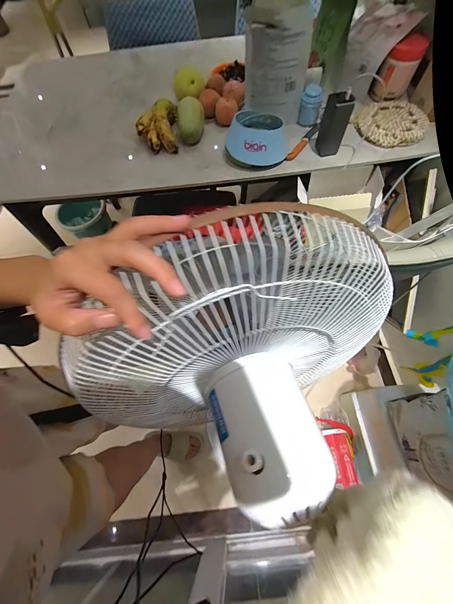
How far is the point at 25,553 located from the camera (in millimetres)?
219

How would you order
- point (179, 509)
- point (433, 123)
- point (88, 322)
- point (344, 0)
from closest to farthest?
point (88, 322) < point (344, 0) < point (433, 123) < point (179, 509)

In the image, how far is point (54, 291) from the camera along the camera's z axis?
0.182m

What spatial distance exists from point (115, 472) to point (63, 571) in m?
0.636

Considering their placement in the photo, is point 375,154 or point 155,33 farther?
point 155,33

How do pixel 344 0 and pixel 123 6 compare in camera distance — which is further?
pixel 123 6

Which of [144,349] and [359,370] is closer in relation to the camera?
[144,349]

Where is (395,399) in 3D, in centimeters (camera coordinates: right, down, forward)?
(56.1, 32.4, 83.8)

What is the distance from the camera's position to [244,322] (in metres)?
0.231

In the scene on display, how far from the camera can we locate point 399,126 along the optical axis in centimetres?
69.7

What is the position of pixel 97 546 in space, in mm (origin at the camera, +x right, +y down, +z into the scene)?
(-493, 934, 961)

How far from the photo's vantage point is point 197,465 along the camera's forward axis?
1.062 metres

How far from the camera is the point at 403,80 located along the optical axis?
72.6cm

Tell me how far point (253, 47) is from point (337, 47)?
0.242 metres

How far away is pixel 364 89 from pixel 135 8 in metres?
0.987

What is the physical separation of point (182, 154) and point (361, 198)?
0.508 metres

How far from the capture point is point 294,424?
0.267 metres

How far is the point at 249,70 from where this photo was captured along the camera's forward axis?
2.258 feet

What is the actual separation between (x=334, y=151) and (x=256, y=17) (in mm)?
356

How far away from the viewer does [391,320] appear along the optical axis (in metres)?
0.950

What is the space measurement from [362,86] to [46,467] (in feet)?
3.700

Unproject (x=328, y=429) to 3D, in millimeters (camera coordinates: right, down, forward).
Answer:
(410, 516, 1017)

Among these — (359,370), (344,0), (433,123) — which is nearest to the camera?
(344,0)
